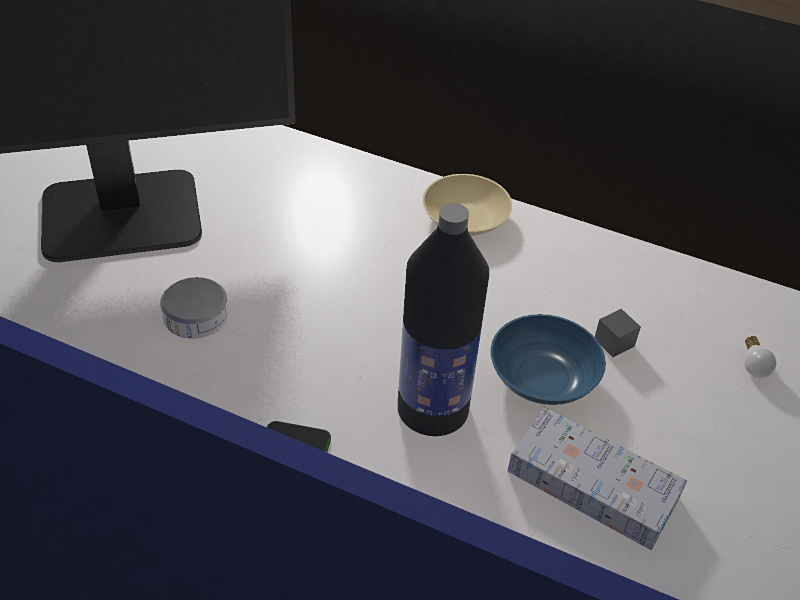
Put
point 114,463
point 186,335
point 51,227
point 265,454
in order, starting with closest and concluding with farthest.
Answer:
point 265,454 → point 114,463 → point 186,335 → point 51,227

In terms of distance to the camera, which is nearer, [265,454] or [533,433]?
[265,454]

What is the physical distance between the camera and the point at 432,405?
1.12 meters

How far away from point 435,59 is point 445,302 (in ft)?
3.00

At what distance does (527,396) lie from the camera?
45.79 inches

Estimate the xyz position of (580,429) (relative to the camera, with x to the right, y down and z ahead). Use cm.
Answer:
(21.0, 15.0, 113.4)

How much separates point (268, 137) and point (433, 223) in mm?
326

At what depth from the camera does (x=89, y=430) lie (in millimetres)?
693

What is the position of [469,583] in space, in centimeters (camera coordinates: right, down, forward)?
(4.3, 17.5, 60.3)

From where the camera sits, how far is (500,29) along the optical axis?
5.581 feet

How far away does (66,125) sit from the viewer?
1286mm

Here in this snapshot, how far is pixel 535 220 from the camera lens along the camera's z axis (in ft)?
4.76

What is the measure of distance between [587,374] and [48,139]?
2.518 ft

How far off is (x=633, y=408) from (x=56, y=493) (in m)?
0.70

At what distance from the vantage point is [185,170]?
4.862ft

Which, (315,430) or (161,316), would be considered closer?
(315,430)

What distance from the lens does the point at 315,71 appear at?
1.94m
